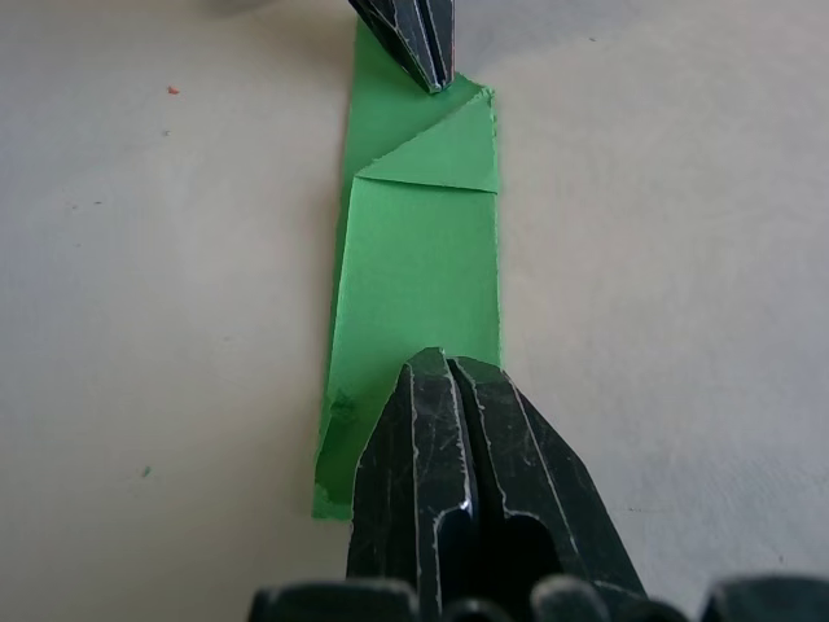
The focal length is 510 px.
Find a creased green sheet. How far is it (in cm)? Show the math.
Position in the image: (416, 275)
Opposite edges: (335, 270), (498, 285)
Apparent span = √((498 − 335)² + (285 − 270)²) = 164 px
Physical span ≈ 3.7 cm
Depth = focal length × physical span ÷ apparent span = 510 × 3.7 ÷ 164 = 11.5 cm
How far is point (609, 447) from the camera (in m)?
0.10
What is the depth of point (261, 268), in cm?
11.8
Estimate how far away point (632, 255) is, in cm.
11.4
